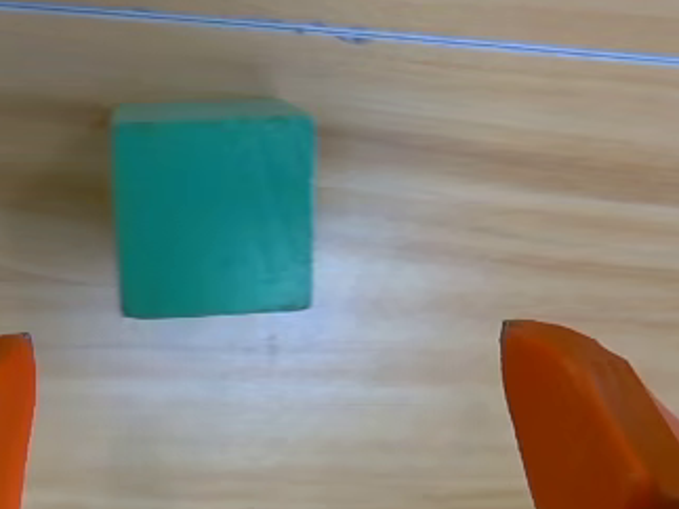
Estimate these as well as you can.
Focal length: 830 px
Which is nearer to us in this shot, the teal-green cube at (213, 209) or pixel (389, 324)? the teal-green cube at (213, 209)
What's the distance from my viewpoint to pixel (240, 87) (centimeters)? 20cm
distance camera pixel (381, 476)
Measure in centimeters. 24cm
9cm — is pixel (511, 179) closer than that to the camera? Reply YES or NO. NO
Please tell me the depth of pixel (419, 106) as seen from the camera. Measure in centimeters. 21cm
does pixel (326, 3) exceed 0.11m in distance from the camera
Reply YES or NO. YES
